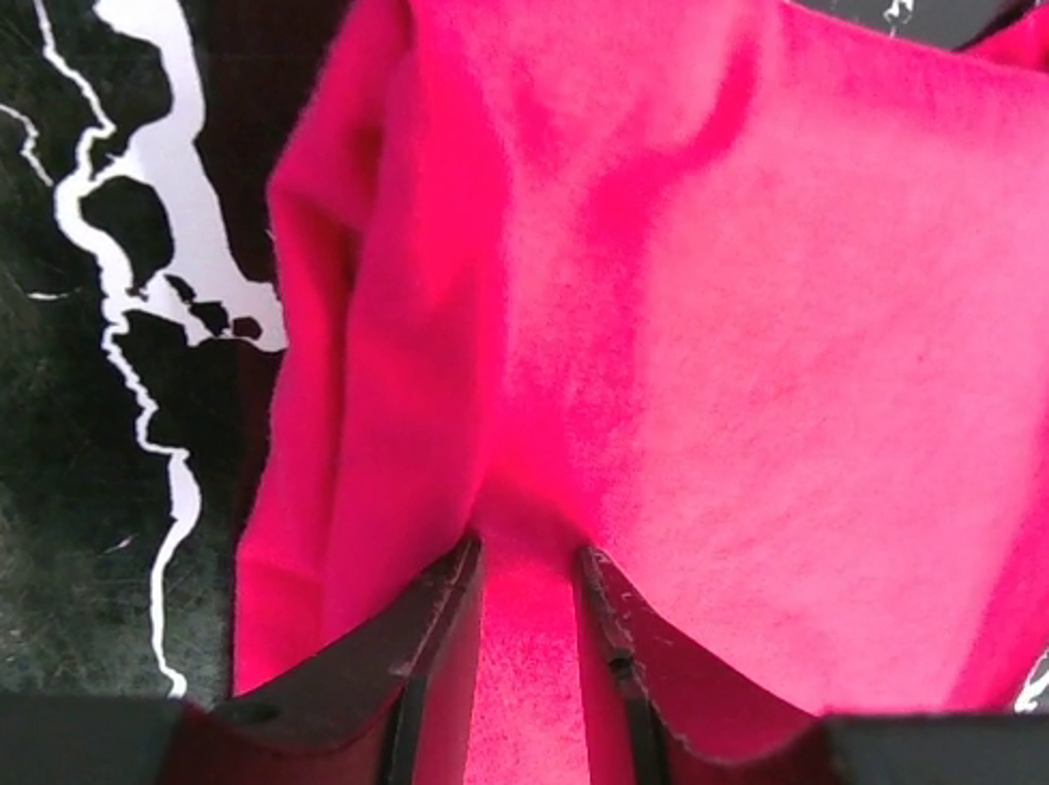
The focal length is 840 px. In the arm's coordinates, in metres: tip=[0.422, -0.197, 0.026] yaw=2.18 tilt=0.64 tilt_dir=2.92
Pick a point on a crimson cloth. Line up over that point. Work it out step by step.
Crimson cloth: at (784, 305)
Spot straight below the gripper: (522, 566)
Gap right in the image ≈ 0.051 m
Gap up in the image ≈ 0.043 m
Image right, in the arm's axes = (cos(yaw), sin(yaw)) = (cos(2.18), sin(2.18)) = (-0.572, 0.820)
Image up, in the arm's axes = (-sin(yaw), cos(yaw)) = (-0.820, -0.572)
Move = gap right × image right + gap up × image up = 0.051 × (-0.572, 0.820) + 0.043 × (-0.820, -0.572) = (-0.064, 0.017) m
Goal = tip + move = (0.422, -0.197) + (-0.064, 0.017) = (0.358, -0.180) m
Distance to move = √((-0.064)² + 0.017²) = 0.066 m
Lined up already (within 0.02 m)? 0.066 ≥ 0.02, so no
